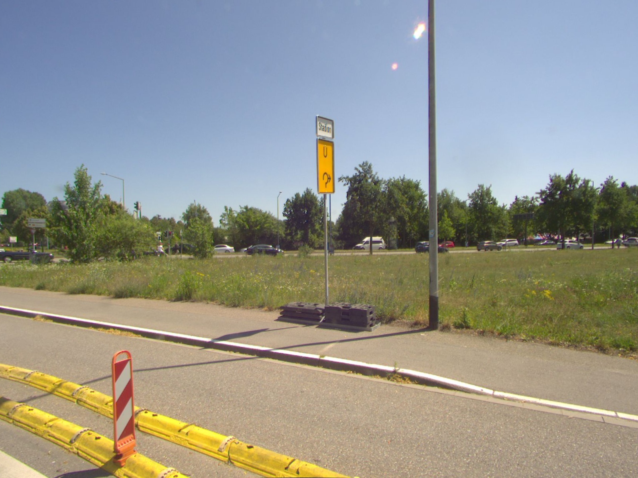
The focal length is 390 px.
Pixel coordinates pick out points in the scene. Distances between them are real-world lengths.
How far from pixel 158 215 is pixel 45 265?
41.4 metres

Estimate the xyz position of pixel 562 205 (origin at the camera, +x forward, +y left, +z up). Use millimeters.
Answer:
(53880, -32487, 4271)

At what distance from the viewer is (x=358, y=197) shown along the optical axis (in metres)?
45.8

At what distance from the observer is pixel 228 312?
812cm

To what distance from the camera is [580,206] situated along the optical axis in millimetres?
53494

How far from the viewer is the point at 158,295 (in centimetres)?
1014

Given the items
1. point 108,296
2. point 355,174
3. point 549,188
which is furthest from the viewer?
point 549,188

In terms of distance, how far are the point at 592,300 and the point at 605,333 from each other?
3.40m

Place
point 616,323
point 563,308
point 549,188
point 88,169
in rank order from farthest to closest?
point 549,188 → point 88,169 → point 563,308 → point 616,323

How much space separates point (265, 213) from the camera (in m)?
68.0

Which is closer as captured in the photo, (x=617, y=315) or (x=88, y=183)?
(x=617, y=315)

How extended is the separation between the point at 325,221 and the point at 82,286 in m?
60.9

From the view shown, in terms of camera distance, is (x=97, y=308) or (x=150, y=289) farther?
(x=150, y=289)

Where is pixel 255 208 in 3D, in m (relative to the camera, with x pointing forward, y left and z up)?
(72.86, 11.91, 5.42)

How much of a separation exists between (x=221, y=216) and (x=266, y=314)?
64.0 metres

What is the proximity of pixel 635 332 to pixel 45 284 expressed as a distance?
1532 cm

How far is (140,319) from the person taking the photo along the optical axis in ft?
25.0

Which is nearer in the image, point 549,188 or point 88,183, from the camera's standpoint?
point 88,183

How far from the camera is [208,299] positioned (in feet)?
31.0

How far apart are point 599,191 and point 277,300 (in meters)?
60.5

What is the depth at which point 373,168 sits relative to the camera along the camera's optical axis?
47698 mm

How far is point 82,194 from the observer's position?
23968 millimetres

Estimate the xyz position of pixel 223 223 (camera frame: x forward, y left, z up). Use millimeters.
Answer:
(69490, 17152, 2686)
